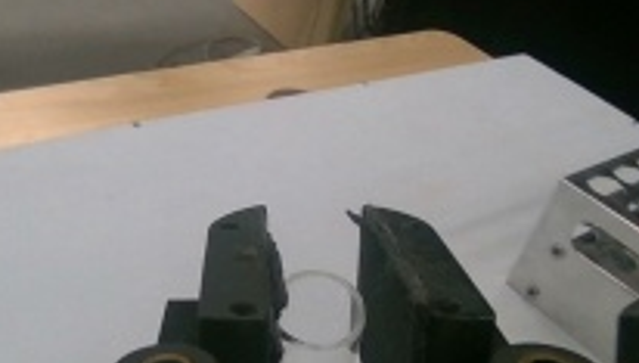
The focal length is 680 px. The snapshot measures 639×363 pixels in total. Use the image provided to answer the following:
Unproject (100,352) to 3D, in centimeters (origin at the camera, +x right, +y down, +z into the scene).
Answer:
(-10.0, 7.8, 29.3)

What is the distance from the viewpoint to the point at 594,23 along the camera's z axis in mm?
1222

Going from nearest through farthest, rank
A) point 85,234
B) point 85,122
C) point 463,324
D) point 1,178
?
1. point 463,324
2. point 85,234
3. point 1,178
4. point 85,122

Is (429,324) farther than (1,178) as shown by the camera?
No

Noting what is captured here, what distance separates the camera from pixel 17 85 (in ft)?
5.573

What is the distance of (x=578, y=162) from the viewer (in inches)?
20.60

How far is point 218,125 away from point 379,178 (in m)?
0.116

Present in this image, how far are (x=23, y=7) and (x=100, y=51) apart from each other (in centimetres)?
35.9

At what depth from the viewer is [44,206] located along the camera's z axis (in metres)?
0.365

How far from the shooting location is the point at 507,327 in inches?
14.29

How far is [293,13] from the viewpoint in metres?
2.067

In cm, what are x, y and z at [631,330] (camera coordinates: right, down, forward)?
(9.1, 4.4, 20.5)

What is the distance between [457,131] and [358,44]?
0.610ft

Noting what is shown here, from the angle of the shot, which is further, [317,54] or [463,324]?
[317,54]

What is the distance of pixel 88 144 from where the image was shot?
420mm

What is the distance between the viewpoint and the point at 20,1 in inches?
82.47

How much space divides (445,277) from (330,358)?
0.072ft
